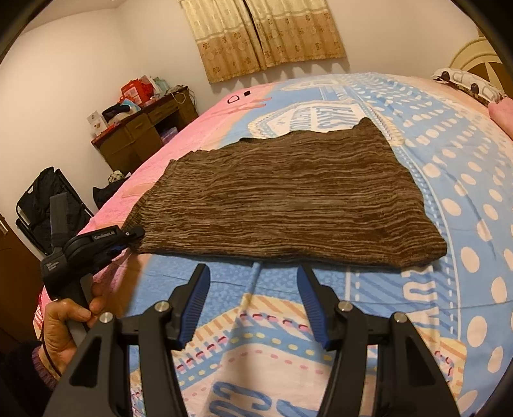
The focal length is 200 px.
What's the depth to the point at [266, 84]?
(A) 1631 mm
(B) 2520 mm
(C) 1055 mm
C
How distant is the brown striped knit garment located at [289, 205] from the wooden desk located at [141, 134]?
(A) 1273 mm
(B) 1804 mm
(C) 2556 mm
B
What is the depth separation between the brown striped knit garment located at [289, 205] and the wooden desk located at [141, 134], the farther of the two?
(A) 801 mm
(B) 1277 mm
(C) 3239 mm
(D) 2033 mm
B
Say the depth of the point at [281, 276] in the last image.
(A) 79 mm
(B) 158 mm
B
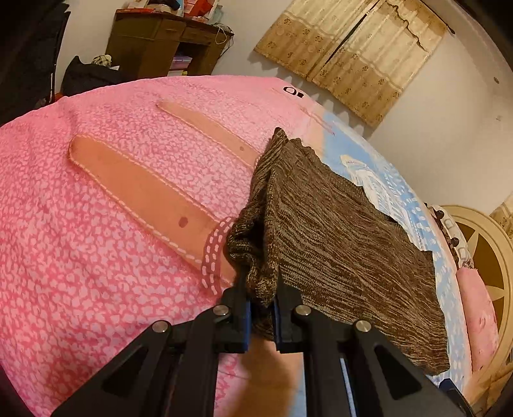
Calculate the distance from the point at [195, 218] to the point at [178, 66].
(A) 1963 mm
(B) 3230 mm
A
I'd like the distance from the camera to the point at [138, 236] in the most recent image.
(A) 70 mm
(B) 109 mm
B
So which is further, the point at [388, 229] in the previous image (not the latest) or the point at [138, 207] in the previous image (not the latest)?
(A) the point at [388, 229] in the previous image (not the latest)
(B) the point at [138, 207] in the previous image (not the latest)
B
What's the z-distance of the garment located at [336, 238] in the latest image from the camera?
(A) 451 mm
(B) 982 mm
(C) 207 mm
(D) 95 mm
C
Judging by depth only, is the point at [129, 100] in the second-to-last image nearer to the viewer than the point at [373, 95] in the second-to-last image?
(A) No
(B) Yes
A
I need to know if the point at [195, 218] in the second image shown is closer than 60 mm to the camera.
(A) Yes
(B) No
B
